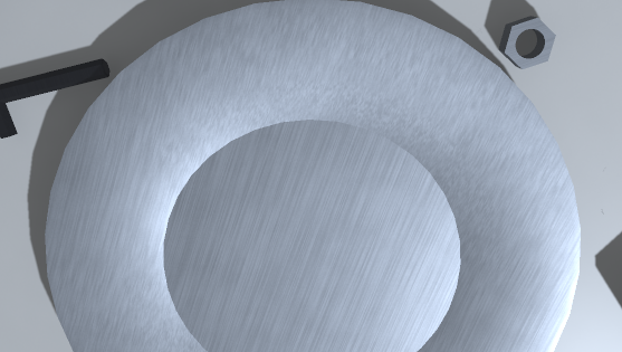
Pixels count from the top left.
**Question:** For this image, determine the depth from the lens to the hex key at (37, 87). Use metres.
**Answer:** 0.284

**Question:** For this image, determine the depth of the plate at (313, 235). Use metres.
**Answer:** 0.308

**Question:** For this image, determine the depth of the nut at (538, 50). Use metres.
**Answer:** 0.279

